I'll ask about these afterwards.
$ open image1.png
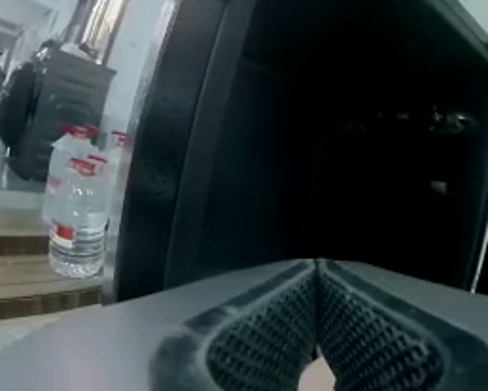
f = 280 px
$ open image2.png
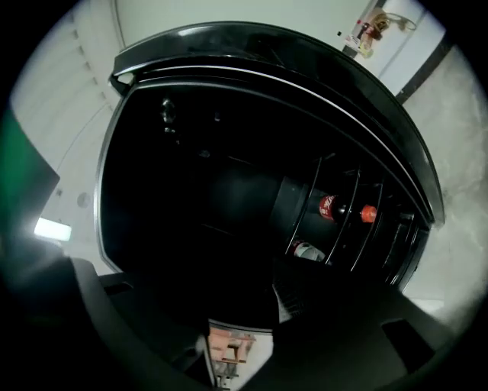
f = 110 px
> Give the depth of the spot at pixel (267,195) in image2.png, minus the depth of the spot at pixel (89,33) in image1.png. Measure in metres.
-3.70 metres
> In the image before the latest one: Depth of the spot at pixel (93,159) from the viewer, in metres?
approx. 1.34 metres
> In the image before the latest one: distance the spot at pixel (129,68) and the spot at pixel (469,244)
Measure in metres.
approx. 2.91 metres
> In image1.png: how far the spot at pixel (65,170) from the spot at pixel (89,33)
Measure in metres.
approx. 4.04 metres
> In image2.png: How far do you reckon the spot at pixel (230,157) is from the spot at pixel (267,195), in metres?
approx. 0.20 metres
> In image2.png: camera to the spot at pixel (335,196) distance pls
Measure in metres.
approx. 0.22 metres
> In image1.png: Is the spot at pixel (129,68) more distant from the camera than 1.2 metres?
yes
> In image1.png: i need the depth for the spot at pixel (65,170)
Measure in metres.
approx. 1.38 metres
